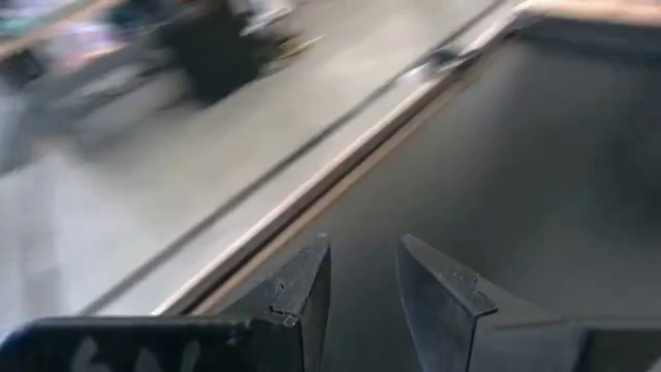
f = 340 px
Query: Between the surface at 92,200 and the surface at 345,33, which is further from where the shot was taken?
Result: The surface at 345,33.
Query: How far does the camera sit from the surface at 117,297? A rough figure will do.
Result: ~1.6 m.
Query: Quick one: depth of the surface at 298,179? A rough figure will do.
Result: ~1.8 m.
Query: The surface at 590,54: more than 1 m from the lens or not? Return a boolean.
Result: False
Query: For the surface at 369,41 and the surface at 292,287, whose distance to the camera is larger?
Result: The surface at 369,41.
Query: How far from the surface at 590,54 is the surface at 92,200? A rough figure will do.
Result: ~2.6 m.
